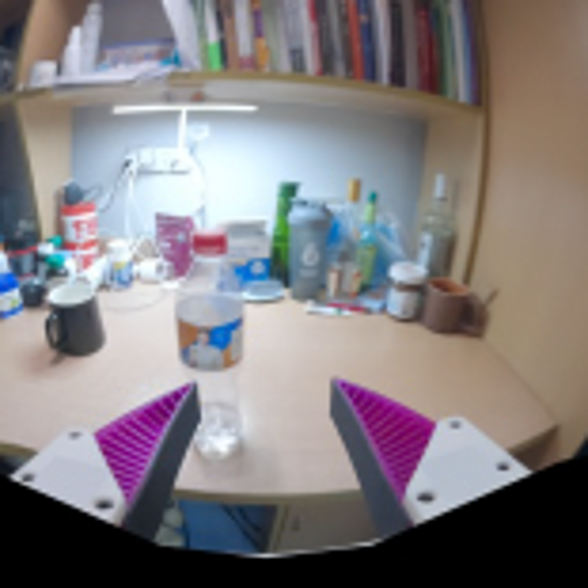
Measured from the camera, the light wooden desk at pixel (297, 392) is 47.8 cm away.
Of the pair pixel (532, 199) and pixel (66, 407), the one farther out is pixel (532, 199).
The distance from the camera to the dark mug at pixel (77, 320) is 44.8 cm.
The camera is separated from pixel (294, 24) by 49.8 cm.
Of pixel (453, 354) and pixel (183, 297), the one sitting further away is pixel (453, 354).
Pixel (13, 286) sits 50.2 cm from the camera.
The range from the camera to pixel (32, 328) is 49.7 cm.
